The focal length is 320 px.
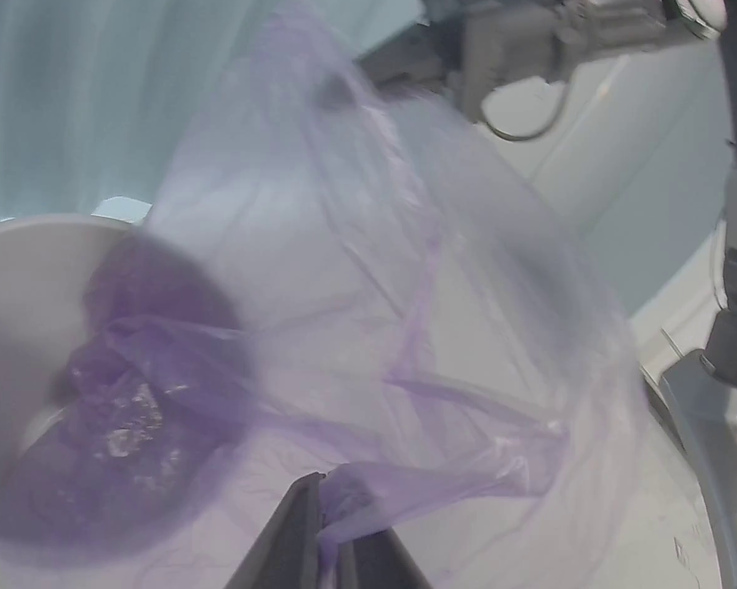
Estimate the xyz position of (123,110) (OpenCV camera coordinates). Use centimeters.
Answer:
(-35.5, -28.6, 36.2)

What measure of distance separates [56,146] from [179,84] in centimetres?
22.2

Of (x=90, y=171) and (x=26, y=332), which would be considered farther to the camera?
(x=90, y=171)

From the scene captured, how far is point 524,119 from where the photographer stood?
1.794 m

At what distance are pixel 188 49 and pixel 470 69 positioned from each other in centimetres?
49.2

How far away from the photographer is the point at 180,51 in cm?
37.9

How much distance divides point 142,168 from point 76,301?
15.47 inches

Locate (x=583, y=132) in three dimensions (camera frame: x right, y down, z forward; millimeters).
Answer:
(1328, -981, 1689)

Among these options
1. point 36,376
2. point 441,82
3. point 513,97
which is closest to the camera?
point 441,82

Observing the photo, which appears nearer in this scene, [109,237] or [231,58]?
[109,237]

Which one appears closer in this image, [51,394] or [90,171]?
[51,394]

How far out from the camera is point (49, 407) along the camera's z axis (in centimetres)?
22.9

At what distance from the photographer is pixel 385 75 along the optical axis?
0.464ft

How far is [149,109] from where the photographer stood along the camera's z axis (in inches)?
16.28

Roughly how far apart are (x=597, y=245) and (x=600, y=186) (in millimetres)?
427

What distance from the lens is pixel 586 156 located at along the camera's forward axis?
68.42 inches

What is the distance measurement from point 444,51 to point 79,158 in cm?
45.4

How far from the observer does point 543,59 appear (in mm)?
134

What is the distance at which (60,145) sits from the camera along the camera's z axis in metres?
0.283

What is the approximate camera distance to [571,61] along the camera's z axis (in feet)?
0.441

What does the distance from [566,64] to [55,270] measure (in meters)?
0.353

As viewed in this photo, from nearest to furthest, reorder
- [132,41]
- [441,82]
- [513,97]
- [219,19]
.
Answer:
[441,82] < [132,41] < [219,19] < [513,97]

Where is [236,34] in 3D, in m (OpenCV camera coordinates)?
(-0.195, -0.425, 0.410)
